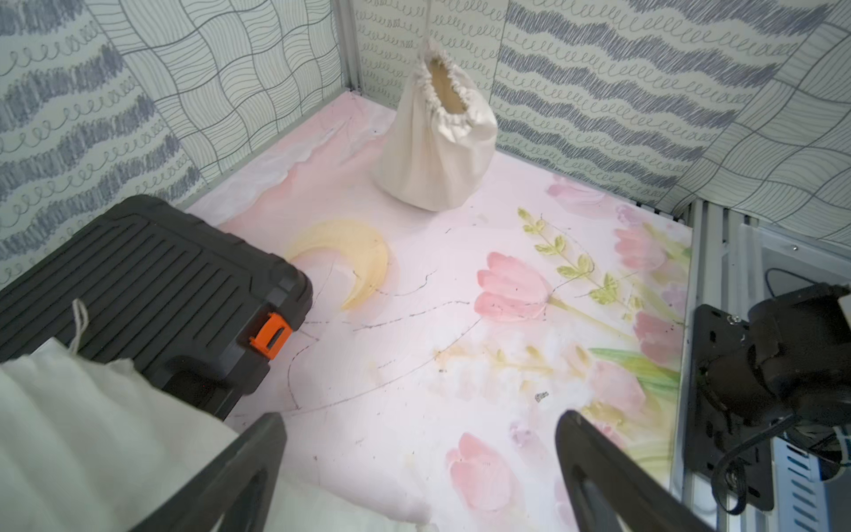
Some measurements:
the cloth located at [104, 444] side relative to gripper (left/right) ... Left
the orange latch located at [276, 331] camera distance ... 32 cm
fingertips to the black ribbed tool case located at [196, 305] ... 31 cm
the cloth located at [104, 444] ahead of fingertips along the gripper's pointing direction ... 6 cm
TCP to the bag located at [441, 135] along tool axis ... 29 cm
jaw tip to the pale drawstring located at [81, 314] distance ... 39 cm
the orange latch located at [276, 331] sideways correction ... 15 cm left
